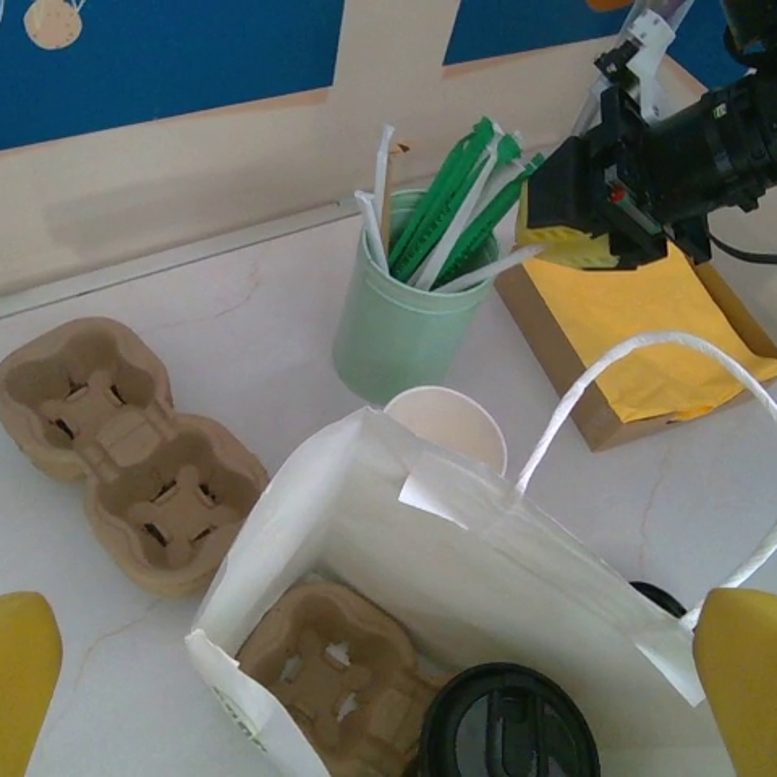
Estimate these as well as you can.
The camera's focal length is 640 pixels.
<question>Compute the distance along the gripper's forward axis from the finger tips to the white paper bag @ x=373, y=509. Measure in m. Use a full sentence.</question>
<answer>The along-axis distance from the fingertips to the white paper bag works out to 0.200 m.</answer>
